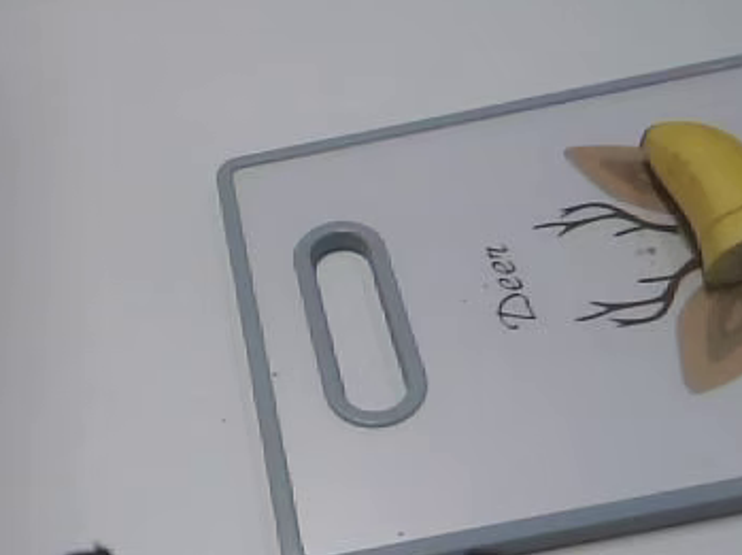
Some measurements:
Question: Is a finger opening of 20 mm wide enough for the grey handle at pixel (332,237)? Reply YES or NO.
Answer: NO

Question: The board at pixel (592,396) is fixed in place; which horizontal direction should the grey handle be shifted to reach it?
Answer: right

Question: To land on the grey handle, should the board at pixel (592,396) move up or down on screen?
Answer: up

